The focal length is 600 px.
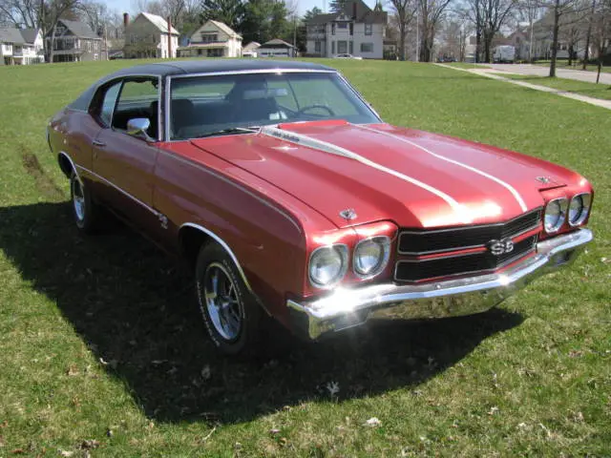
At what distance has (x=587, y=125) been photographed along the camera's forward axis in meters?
13.7

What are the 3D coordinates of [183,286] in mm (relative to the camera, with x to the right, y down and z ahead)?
(-946, 449, 4691)

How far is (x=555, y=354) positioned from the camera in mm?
3631

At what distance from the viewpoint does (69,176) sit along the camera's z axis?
20.6 ft

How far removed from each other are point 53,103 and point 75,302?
16356 mm

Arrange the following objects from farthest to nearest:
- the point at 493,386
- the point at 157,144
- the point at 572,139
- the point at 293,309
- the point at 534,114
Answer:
the point at 534,114, the point at 572,139, the point at 157,144, the point at 493,386, the point at 293,309

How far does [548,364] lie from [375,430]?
1.24m

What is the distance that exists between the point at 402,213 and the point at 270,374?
1223 mm

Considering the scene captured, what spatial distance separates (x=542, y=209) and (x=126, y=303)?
2.91 metres

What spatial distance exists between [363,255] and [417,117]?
13.3 meters

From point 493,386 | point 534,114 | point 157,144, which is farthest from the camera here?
point 534,114

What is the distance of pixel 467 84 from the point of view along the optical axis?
1017 inches

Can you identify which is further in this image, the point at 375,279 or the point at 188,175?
the point at 188,175

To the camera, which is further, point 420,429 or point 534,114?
point 534,114

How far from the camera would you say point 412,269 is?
3.02 meters

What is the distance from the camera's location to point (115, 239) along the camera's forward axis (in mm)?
5816

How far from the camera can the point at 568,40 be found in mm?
55344

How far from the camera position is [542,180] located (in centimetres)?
356

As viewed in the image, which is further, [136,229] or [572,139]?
[572,139]

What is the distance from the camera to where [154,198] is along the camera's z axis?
158 inches

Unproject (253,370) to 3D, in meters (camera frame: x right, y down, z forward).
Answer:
(-0.30, 0.81, 3.46)

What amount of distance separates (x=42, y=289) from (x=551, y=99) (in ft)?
60.1

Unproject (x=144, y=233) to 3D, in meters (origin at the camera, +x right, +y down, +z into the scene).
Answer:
(-1.18, 0.03, 4.42)
